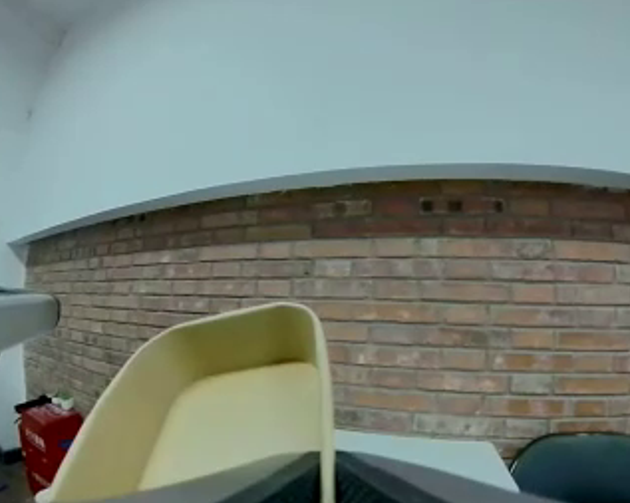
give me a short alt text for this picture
gripper holding a pale yellow tray near a brick wall
Point (x=412, y=211) — depth? Report lengths in mm. A rough figure will do.
786
Tell me by how much point (x=326, y=86) is farther from the camera than the container at (x=209, y=408). Report lengths in mm. A rough figure will do.
627
I'd like to know how much farther point (x=362, y=187) is than point (x=408, y=420) from where the camera is. Report lengths in mm. A rough figure will do.
173
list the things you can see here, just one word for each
tray, bricks, wall, table, chair, gripper
Which has the larger distance to the camera, point (x=62, y=358) or point (x=479, y=144)?
point (x=62, y=358)
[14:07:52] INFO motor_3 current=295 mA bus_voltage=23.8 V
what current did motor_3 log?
295 mA
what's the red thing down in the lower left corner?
it's a red box or case with a few small things on top.
